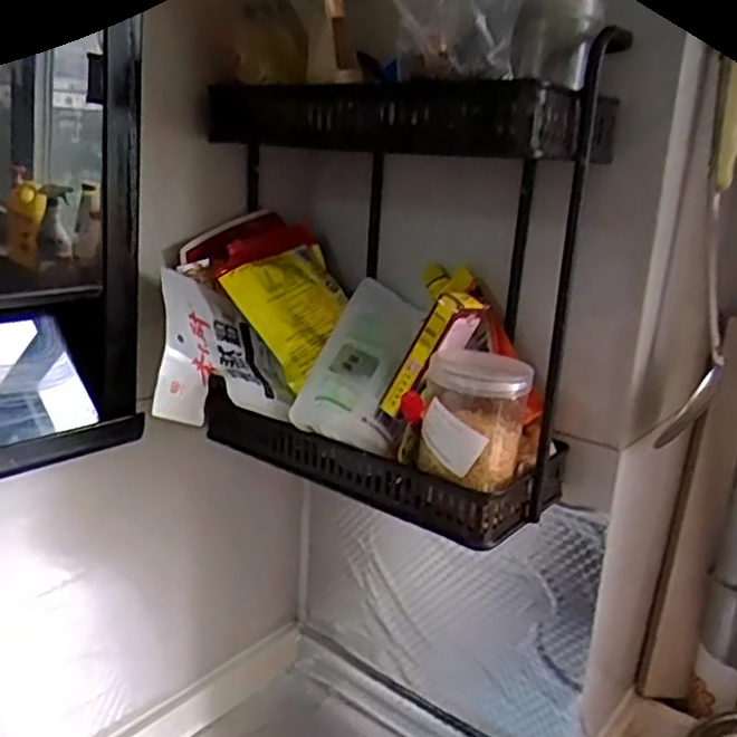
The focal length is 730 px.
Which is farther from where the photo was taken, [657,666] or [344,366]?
[657,666]

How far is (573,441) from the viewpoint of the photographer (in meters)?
0.743

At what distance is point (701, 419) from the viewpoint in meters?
0.957

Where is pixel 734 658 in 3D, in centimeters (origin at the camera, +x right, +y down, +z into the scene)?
(50.9, 40.3, 101.6)

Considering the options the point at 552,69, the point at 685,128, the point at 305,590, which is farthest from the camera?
the point at 305,590

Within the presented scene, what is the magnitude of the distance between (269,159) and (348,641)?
0.652m

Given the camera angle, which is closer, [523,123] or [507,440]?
[523,123]

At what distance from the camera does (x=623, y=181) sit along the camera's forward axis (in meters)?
0.641

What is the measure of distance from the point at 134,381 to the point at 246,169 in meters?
0.282

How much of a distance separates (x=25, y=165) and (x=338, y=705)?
181.1 centimetres

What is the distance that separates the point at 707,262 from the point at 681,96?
0.554 ft

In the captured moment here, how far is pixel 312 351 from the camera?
75.4 centimetres

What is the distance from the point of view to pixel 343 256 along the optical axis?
889 millimetres

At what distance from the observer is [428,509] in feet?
2.144

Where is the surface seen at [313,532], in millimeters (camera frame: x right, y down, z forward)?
(-78, 230, 1026)

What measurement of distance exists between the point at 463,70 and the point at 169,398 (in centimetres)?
37.3

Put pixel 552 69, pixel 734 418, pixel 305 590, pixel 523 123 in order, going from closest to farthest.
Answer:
pixel 523 123 < pixel 552 69 < pixel 734 418 < pixel 305 590

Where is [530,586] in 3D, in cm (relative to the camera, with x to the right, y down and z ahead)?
(18.2, 24.5, 81.9)

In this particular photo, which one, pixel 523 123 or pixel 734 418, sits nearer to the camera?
pixel 523 123

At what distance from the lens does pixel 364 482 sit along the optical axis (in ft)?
2.280

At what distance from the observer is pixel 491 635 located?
0.865 m

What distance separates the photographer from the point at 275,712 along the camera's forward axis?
1011 mm

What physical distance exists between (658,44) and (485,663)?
0.690m
